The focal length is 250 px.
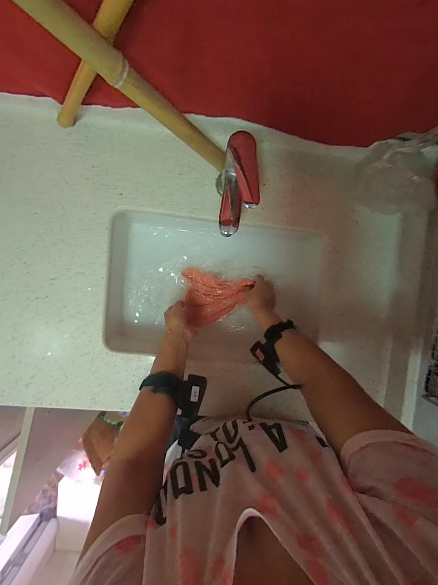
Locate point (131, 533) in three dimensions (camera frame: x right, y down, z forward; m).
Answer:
(-0.086, 0.238, 0.245)

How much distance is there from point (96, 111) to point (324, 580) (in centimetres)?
71.8

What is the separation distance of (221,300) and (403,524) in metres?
0.513

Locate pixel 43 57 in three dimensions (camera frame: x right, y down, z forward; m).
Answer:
(-0.244, -0.327, 0.344)

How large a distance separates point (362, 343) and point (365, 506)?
1.366ft

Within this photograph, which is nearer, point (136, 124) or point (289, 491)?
point (289, 491)

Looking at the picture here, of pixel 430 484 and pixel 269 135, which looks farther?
pixel 269 135

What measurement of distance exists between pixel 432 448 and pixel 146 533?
0.969 ft

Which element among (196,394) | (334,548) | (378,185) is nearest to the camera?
(334,548)

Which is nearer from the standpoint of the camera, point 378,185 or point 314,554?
point 314,554

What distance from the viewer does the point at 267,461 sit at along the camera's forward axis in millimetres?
286

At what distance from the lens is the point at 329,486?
0.791ft

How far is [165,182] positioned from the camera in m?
0.501

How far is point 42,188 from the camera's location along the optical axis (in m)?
0.484

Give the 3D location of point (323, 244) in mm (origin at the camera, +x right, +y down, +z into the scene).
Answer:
(229, -104, 540)

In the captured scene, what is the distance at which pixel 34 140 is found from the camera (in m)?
0.475

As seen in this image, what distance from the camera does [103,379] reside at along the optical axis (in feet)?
1.696

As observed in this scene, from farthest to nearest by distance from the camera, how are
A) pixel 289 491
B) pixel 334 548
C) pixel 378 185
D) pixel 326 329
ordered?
pixel 326 329, pixel 378 185, pixel 289 491, pixel 334 548

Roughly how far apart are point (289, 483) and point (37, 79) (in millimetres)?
643

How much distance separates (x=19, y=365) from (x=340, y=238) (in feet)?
2.360

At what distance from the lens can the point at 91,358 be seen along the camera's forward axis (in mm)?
512

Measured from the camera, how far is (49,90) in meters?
0.399

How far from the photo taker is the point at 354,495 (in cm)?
22.1
